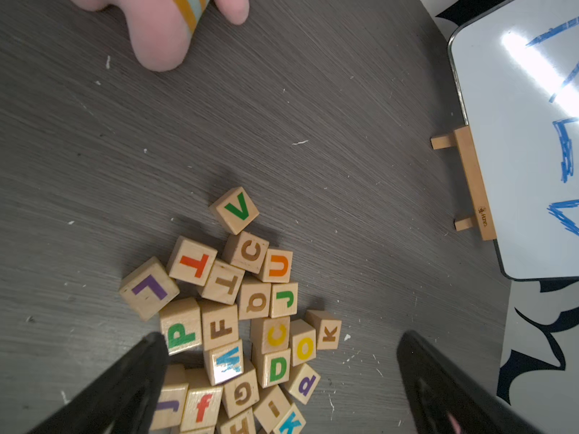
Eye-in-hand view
please estimate depth for point (352, 255)
[inches] Format: JSON
=> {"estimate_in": 13.0}
Estimate the true distance between point (491, 198) and point (279, 86). [inches] Format: JSON
=> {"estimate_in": 15.7}
Give the 3D distance separating point (60, 172) and point (442, 368). [inches] Format: JSON
=> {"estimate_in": 9.5}
3 in — is point (60, 172) closer than that to the camera? Format: JSON
=> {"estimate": false}
Can you tell how far point (404, 342) is from the camera, in inches? Format: JSON
=> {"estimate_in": 3.7}
Give me the range from the camera to point (279, 86). [inches] Format: JSON
=> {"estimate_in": 10.5}
Tell me how far into the scene point (491, 198) sits, measured from the camera. [inches] Format: JSON
=> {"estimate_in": 16.9}
